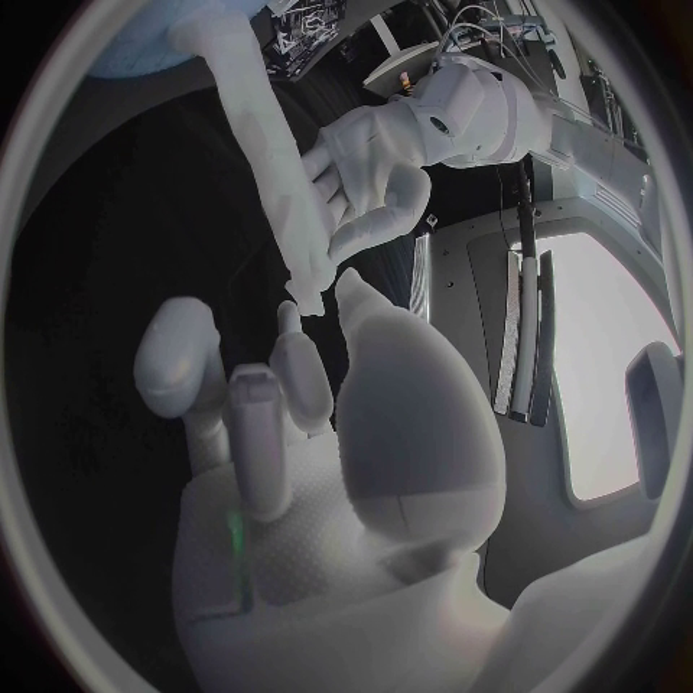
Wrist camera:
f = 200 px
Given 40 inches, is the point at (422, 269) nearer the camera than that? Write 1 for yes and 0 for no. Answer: 0
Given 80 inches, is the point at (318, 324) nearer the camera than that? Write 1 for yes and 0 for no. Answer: 1
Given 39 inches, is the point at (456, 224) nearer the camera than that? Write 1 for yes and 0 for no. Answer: 0
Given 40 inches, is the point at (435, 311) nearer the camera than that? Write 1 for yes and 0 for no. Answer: 0
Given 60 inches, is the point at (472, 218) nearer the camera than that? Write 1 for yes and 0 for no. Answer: 0
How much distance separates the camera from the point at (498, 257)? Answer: The point at (498, 257) sits about 1.629 meters away.
